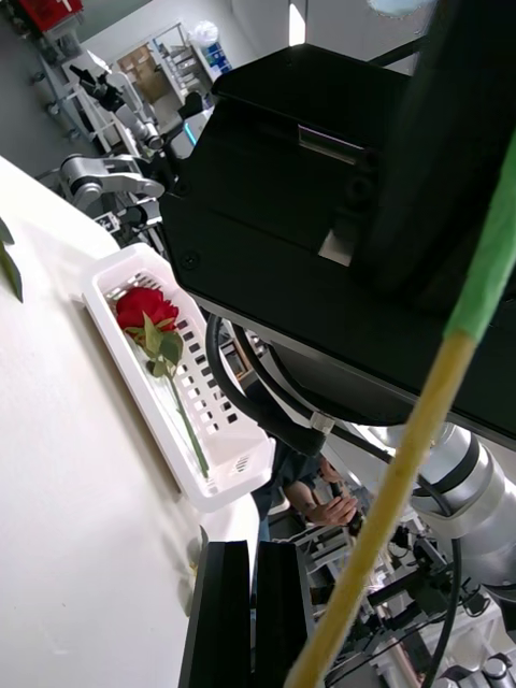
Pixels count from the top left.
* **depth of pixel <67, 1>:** 489.9 cm.
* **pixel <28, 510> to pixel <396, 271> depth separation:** 21.5 cm.
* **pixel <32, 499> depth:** 30.9 cm.
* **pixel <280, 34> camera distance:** 531.5 cm.
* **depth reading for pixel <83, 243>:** 73.7 cm.
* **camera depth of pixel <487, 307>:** 6.1 cm.
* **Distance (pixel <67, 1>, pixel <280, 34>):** 255.8 cm.
